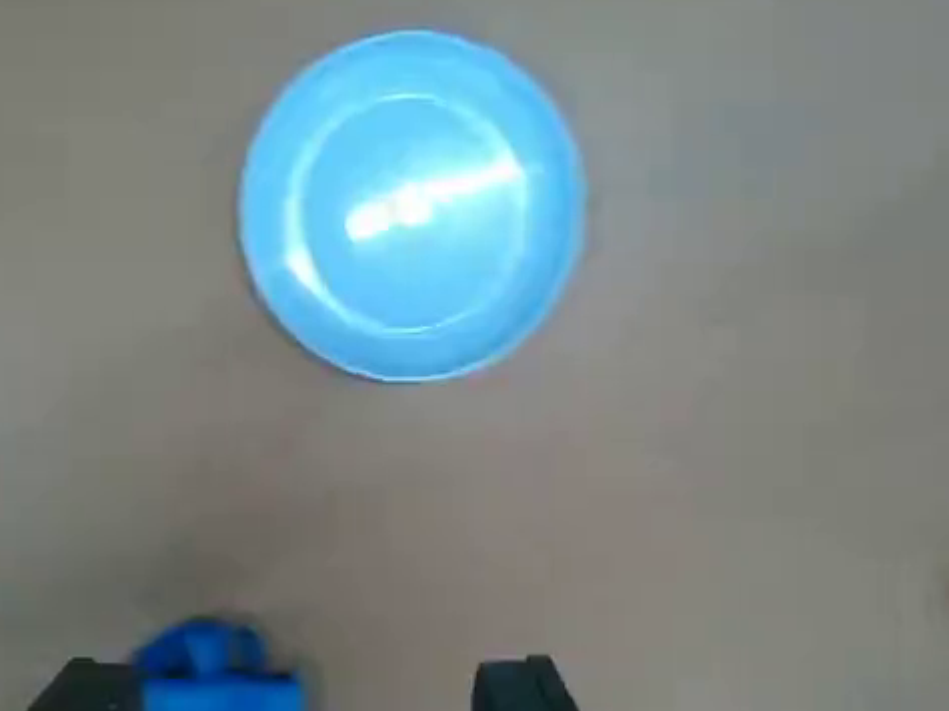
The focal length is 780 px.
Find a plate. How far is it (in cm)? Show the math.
Pixel: (417, 191)
Endpoints: (287, 331), (536, 82)
Apparent size = sqrt((536 - 287)**2 + (331 - 82)**2) = 352 px
Actual size ~ 20.2 cm
Distance = focal length * actual size / apparent size = 780 * 20.2 / 352 = 44.8 cm
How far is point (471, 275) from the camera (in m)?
0.478
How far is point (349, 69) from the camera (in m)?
0.439
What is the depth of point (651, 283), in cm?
48.8
